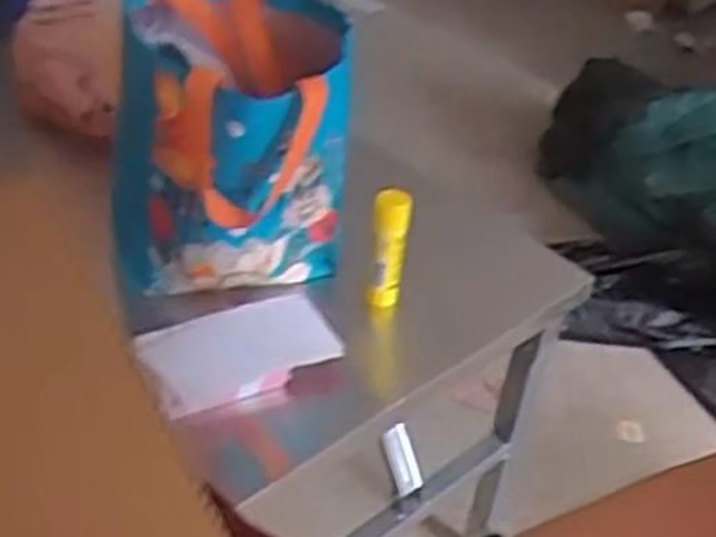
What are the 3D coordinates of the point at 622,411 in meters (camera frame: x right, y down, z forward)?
(0.424, 0.230, 1.597)

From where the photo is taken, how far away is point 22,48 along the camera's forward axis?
1.09 metres

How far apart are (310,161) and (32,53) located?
415 millimetres

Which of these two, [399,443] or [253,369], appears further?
[399,443]

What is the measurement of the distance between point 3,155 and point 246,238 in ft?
1.44

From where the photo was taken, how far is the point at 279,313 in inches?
36.43

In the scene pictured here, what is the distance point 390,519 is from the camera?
105.4 centimetres

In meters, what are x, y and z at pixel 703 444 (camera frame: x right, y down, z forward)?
(0.561, 0.287, 1.616)

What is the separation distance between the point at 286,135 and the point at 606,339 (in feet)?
3.33

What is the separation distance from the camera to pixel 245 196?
0.86m

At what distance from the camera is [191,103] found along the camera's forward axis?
82.4 cm

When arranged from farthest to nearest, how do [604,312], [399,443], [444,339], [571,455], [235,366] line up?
1. [604,312]
2. [571,455]
3. [444,339]
4. [399,443]
5. [235,366]

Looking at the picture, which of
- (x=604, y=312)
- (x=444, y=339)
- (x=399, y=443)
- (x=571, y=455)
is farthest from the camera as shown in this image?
(x=604, y=312)

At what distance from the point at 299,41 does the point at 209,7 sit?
0.11 metres

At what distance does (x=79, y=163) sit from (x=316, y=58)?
32.1 centimetres

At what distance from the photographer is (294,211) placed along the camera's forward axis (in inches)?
35.89

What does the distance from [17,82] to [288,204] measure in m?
0.42

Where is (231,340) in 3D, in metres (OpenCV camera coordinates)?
(-0.113, 0.065, 0.900)

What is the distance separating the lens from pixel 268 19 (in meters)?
0.98

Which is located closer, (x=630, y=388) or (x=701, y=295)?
(x=630, y=388)

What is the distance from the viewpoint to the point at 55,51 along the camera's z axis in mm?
1092

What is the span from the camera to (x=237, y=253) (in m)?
0.92

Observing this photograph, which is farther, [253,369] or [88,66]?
[88,66]
